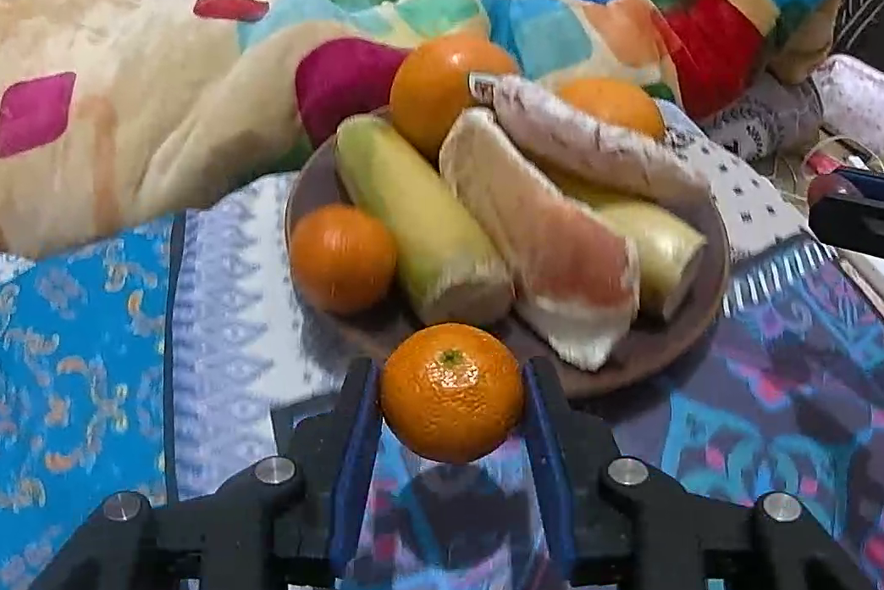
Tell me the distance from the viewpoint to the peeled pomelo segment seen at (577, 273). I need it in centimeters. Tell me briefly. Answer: The depth is 16.1cm.
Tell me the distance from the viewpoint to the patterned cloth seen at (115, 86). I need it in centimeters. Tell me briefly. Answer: The depth is 36.9cm.
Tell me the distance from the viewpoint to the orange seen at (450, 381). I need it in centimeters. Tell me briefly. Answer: The depth is 10.6cm.
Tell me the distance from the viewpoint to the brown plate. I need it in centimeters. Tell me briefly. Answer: The depth is 17.2cm.
